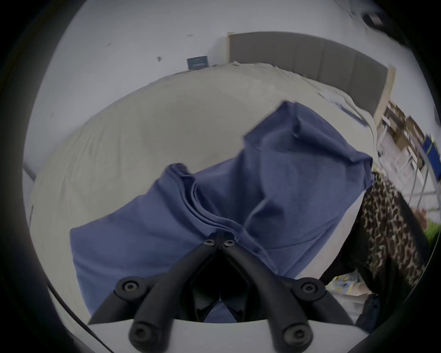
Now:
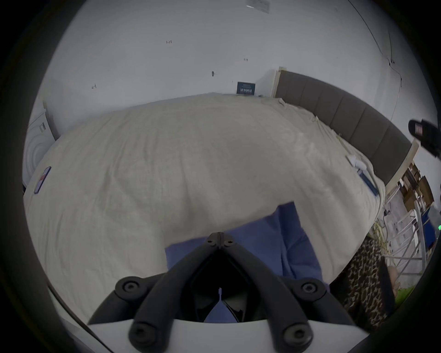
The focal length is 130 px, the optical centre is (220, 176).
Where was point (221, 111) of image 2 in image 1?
[168, 87]
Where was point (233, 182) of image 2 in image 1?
[169, 140]
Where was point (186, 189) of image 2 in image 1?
[119, 166]
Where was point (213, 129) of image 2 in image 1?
[154, 103]
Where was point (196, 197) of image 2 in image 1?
[127, 170]
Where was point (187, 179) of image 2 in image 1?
[121, 156]
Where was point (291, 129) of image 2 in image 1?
[246, 80]
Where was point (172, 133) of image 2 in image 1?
[116, 123]
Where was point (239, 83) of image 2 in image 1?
[189, 60]
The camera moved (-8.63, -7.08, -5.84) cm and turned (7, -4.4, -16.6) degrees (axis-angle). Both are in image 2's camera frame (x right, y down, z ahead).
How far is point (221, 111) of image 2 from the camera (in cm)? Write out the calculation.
Match in image 1: (168, 87)
Lens distortion: too large to triangulate
Estimated depth ≈ 57.8 cm
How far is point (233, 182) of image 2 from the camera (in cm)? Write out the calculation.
Match in image 1: (169, 140)
Lens distortion: too large to triangulate
Estimated depth ≈ 28.9 cm
